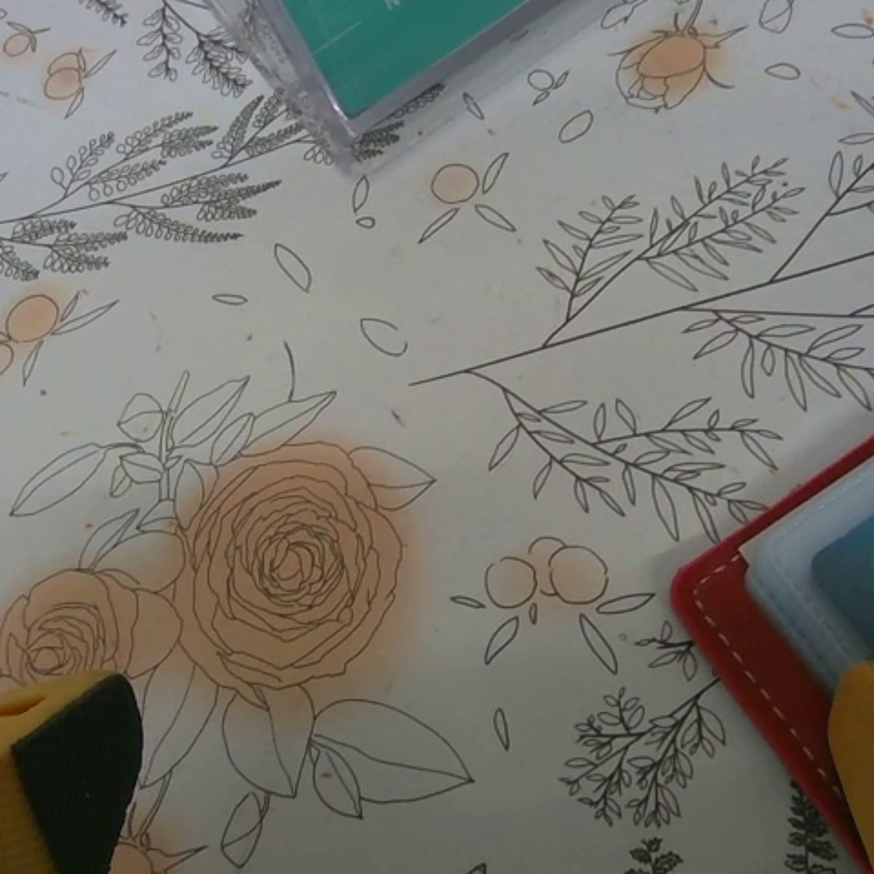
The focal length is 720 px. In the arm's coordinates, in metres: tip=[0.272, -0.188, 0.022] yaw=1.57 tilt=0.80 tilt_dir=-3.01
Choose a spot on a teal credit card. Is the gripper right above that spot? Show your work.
Teal credit card: at (372, 46)
Where the gripper would land: (497, 702)
Gap right in the image ≈ -0.017 m
Gap up in the image ≈ 0.113 m
Image right, in the arm's axes = (cos(yaw), sin(yaw)) = (cos(1.57), sin(1.57)) = (0.001, 1.000)
Image up, in the arm's axes = (-sin(yaw), cos(yaw)) = (-1.000, 0.001)
Move = gap right × image right + gap up × image up = -0.017 × (0.001, 1.000) + 0.113 × (-1.000, 0.001) = (-0.113, -0.017) m
Target = tip + move = (0.272, -0.188) + (-0.113, -0.017) = (0.159, -0.205) m
Distance to move = √((-0.113)² + (-0.017)²) = 0.114 m
Lined up (within 0.02 m)? 0.114 ≥ 0.02, so no
